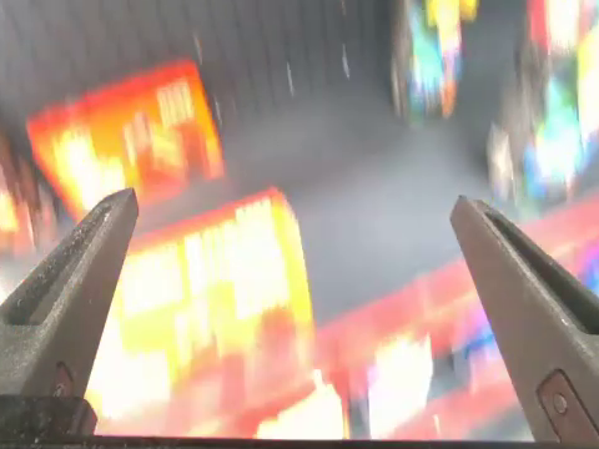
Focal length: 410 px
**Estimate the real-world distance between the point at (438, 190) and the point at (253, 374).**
24.0 cm

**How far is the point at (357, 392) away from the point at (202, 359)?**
10.5 cm

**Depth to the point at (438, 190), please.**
39.4 cm

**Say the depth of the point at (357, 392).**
27.1 cm

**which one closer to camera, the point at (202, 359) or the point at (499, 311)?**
The point at (499, 311)

